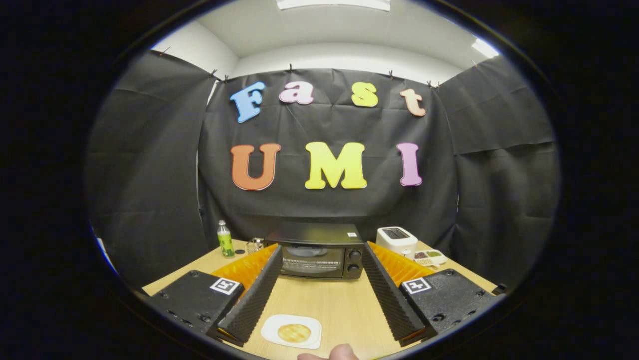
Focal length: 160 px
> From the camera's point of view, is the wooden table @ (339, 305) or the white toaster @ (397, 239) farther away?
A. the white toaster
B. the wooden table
A
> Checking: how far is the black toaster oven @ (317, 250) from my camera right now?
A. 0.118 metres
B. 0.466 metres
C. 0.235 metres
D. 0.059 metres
B
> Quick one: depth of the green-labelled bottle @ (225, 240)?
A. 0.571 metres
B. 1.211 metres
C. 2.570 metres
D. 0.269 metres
A
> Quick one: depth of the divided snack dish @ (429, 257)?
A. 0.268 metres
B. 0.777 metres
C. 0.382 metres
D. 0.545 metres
D
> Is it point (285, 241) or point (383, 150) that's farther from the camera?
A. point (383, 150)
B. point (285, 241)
A
